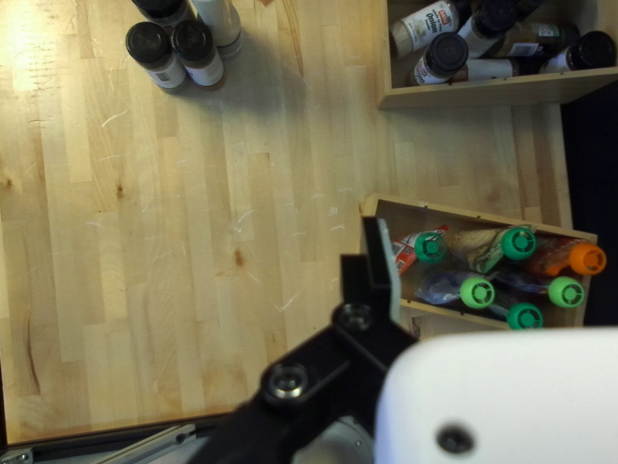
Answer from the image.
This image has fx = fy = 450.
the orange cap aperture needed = 4 cm
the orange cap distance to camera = 45 cm
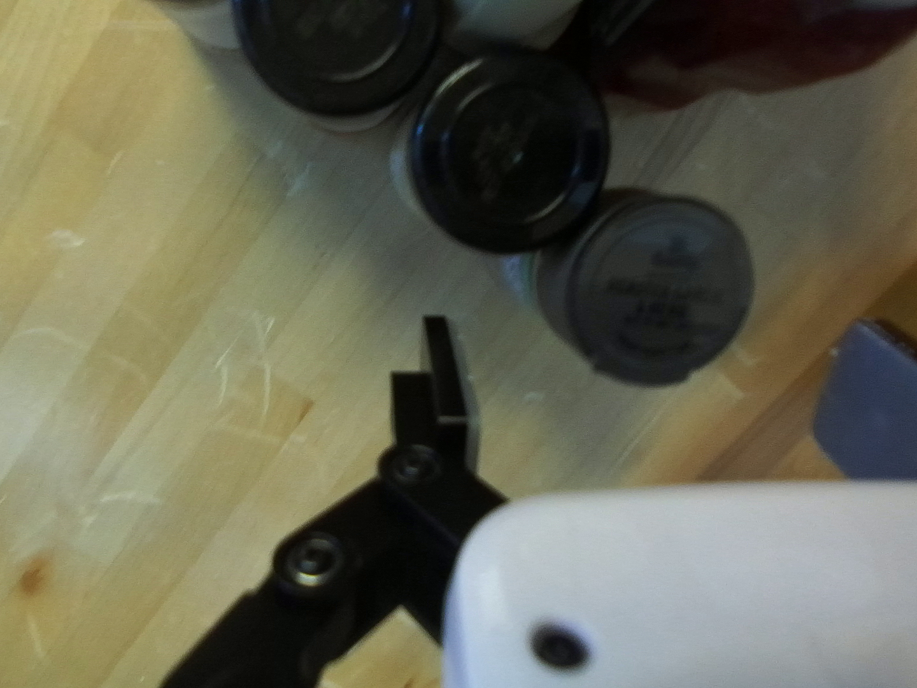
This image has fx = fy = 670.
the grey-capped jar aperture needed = 4 cm
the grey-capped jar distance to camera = 15 cm
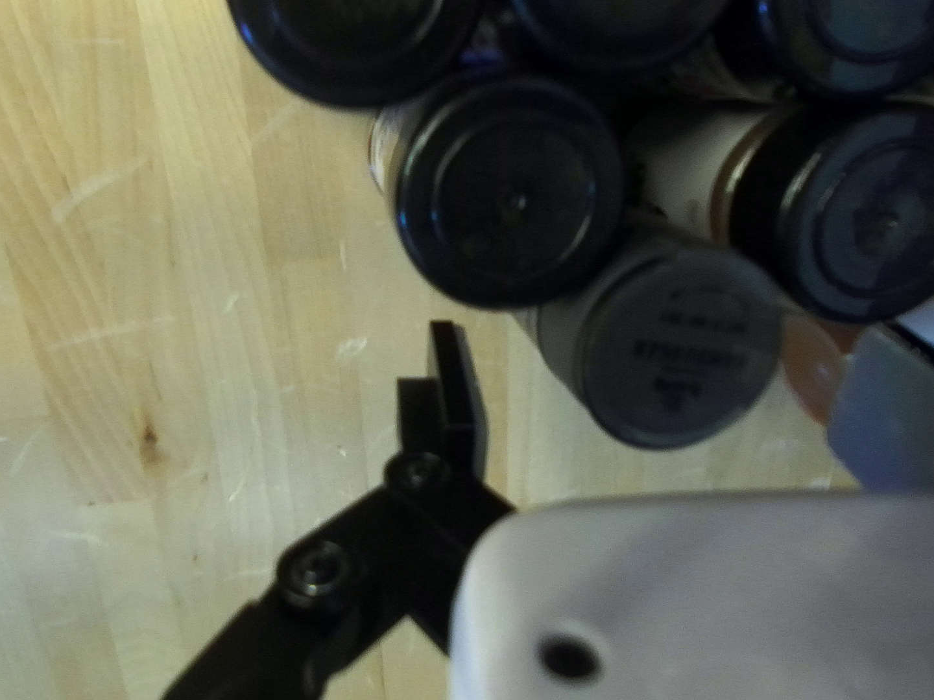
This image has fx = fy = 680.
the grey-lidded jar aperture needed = 4 cm
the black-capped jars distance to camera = 12 cm
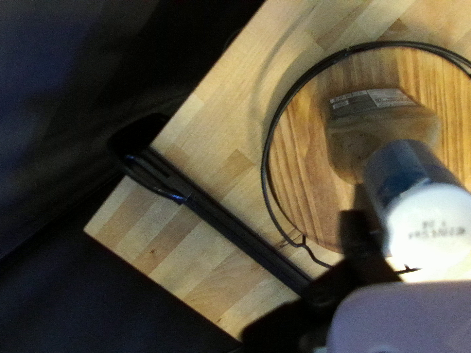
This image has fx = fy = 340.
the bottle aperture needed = 6 cm
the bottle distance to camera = 14 cm
